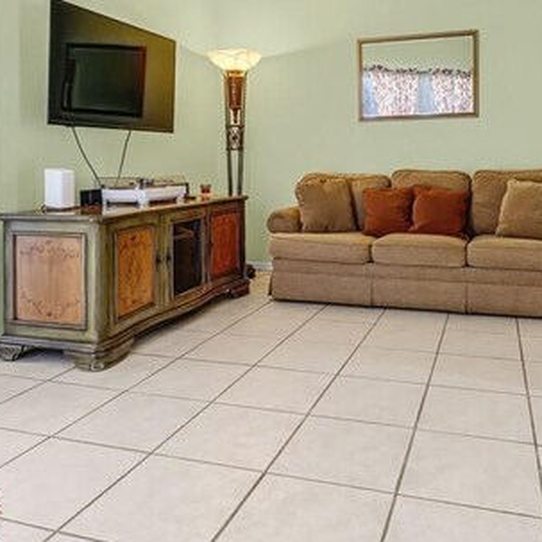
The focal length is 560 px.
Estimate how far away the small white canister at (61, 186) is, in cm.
307.8
